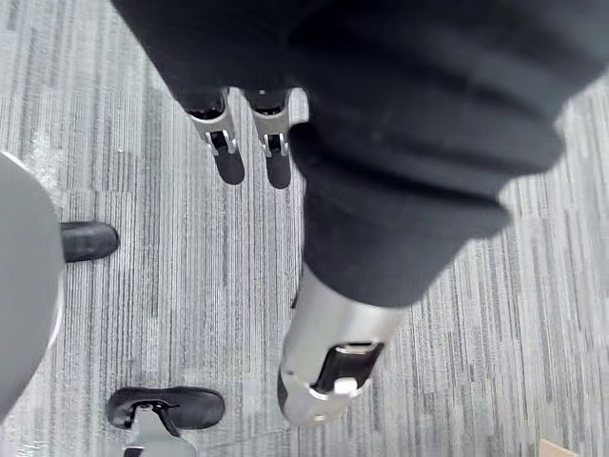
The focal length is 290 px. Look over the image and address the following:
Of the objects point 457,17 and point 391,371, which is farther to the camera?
point 391,371

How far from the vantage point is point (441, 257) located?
0.06 m

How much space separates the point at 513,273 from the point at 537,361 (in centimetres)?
29.9

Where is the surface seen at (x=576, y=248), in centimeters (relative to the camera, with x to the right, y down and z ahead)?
(105.3, 5.0, 115.4)

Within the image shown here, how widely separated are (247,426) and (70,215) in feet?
1.64

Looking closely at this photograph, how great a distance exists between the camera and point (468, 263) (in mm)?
853

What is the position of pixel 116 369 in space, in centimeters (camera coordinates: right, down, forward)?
(-33.5, 22.6, 48.9)

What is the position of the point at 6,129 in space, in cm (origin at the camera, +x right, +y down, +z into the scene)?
(-50.1, -17.4, 46.2)

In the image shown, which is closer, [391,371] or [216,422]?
[216,422]

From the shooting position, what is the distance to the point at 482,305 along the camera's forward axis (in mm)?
860

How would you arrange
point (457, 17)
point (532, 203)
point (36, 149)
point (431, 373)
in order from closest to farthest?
1. point (457, 17)
2. point (36, 149)
3. point (431, 373)
4. point (532, 203)

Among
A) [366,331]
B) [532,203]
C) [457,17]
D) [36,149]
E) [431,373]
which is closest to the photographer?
[457,17]

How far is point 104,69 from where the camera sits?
1.715 feet

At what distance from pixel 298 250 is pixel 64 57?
54.9 cm

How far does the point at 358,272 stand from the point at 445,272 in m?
0.84

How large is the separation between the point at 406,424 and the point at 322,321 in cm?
79.3

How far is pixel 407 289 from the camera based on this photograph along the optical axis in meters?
0.06

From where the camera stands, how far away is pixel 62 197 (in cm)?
48.4

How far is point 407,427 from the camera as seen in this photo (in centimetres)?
69.2

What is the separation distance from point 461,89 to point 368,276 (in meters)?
0.04

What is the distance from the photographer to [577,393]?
103.7cm

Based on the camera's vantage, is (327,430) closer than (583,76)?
No

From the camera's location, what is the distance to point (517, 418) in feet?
2.85
